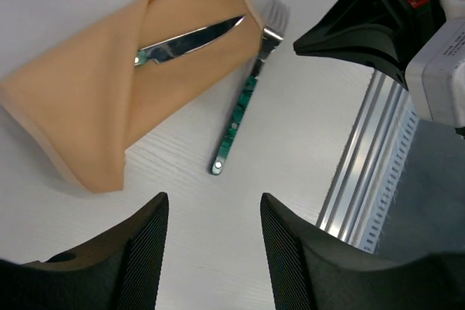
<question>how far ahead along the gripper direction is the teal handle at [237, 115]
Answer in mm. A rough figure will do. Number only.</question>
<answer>168</answer>
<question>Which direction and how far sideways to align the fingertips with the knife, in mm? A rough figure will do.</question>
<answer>left by 28</answer>
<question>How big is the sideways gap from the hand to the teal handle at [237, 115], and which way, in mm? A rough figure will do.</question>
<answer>right by 24</answer>
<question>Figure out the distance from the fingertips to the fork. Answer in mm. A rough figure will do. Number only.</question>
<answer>285</answer>
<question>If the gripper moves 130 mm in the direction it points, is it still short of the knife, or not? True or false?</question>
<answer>true</answer>
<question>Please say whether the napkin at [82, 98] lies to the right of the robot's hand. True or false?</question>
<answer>false</answer>
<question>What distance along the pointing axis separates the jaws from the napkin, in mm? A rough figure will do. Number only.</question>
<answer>116</answer>
